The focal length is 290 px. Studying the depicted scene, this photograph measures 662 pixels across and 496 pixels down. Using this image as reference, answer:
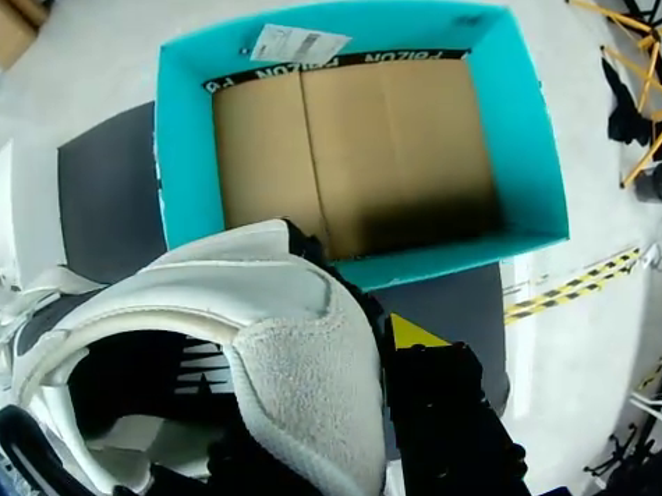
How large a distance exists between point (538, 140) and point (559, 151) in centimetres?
125.7

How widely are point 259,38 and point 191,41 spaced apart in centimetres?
7.9

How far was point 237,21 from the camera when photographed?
224 mm

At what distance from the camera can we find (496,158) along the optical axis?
0.349 meters

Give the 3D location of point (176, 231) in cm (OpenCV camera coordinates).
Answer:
(-15.4, -1.2, 26.5)

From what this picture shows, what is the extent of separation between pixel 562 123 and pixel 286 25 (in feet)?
4.925

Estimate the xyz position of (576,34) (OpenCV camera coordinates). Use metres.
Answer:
(1.456, -1.265, 0.944)

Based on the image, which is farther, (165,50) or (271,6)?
(271,6)

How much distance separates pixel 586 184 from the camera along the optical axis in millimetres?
1084

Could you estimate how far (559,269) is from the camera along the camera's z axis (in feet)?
3.777

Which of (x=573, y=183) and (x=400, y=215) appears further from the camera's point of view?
(x=573, y=183)

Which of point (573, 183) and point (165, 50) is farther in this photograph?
point (573, 183)

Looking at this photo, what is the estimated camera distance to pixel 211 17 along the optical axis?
1056mm

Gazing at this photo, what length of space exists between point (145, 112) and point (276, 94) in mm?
244

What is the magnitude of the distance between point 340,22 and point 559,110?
1.454 metres

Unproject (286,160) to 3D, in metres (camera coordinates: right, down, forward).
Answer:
(-0.062, -0.116, 0.384)

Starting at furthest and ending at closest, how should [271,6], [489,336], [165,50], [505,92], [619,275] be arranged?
[619,275]
[271,6]
[489,336]
[505,92]
[165,50]

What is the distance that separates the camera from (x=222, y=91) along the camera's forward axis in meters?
0.373

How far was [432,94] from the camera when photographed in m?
0.363

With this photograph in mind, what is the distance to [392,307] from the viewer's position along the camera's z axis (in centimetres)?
41.0

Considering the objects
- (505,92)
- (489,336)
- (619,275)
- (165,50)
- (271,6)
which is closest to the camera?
(165,50)

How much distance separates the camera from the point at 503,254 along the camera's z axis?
246 millimetres

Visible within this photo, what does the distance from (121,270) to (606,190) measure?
6.643ft
